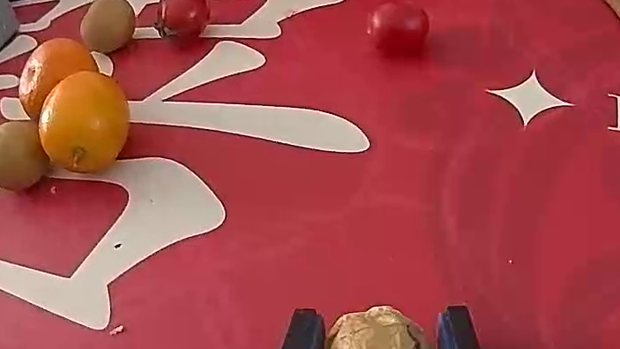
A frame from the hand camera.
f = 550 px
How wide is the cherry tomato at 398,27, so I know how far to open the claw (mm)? 22
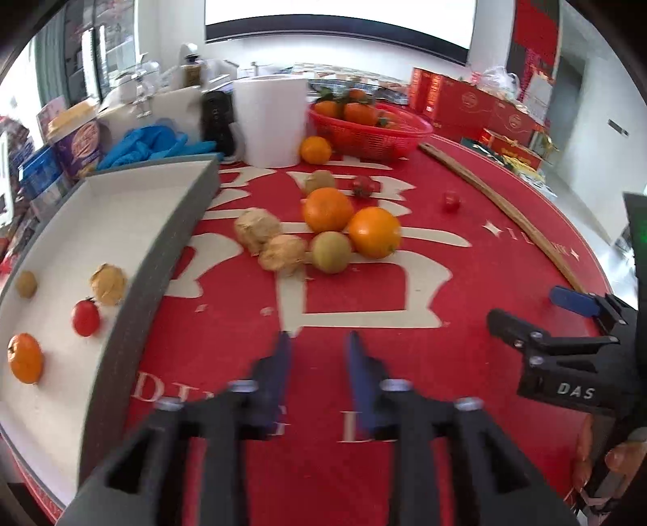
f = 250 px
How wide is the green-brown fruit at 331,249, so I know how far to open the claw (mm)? 25
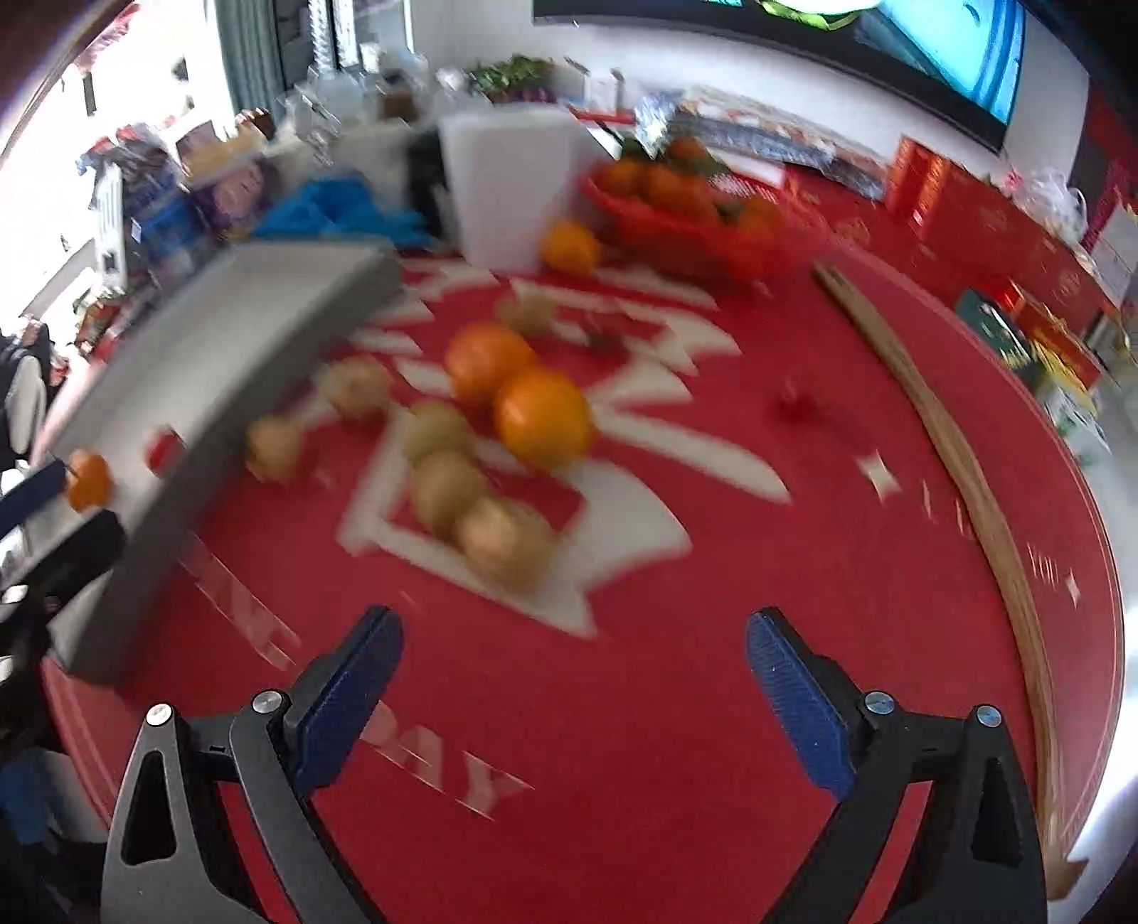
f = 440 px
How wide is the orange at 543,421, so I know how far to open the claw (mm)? 33
